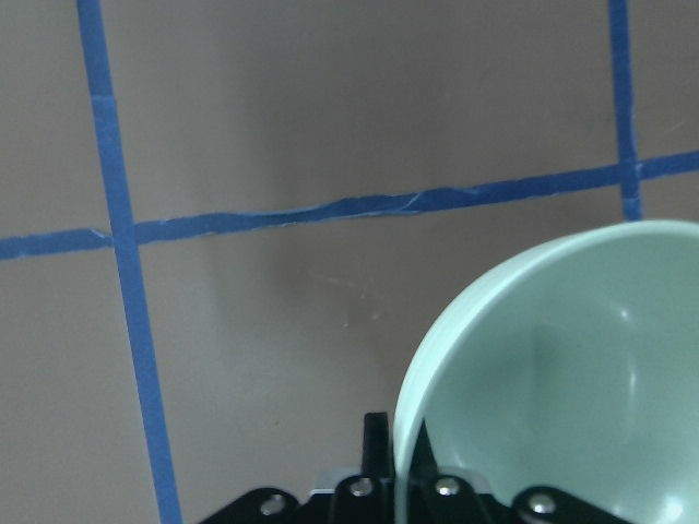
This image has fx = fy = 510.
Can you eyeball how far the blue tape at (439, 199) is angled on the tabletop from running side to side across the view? 7°
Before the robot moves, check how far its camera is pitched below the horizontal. 83°
